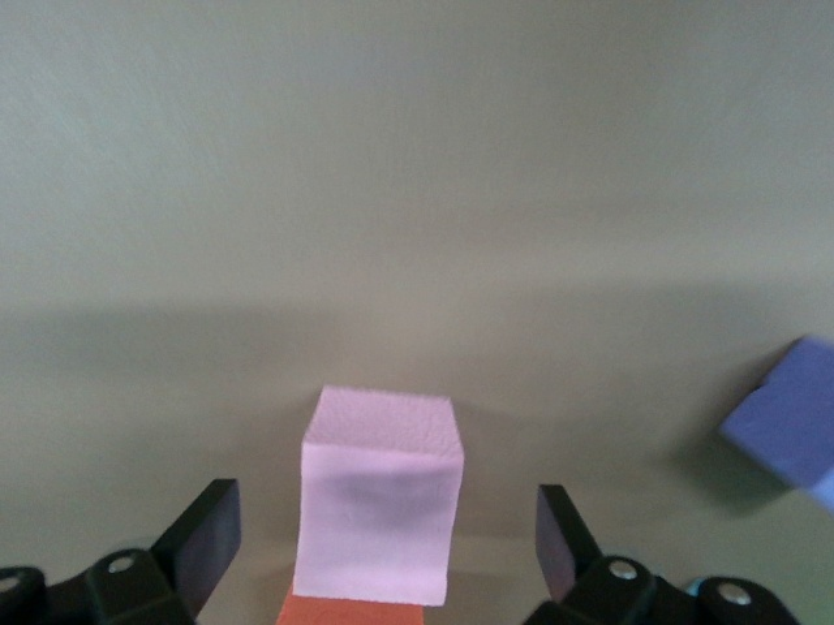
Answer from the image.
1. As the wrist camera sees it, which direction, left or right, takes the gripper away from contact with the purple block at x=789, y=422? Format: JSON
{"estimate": "left"}
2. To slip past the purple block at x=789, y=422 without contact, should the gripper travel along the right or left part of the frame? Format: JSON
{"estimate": "left"}
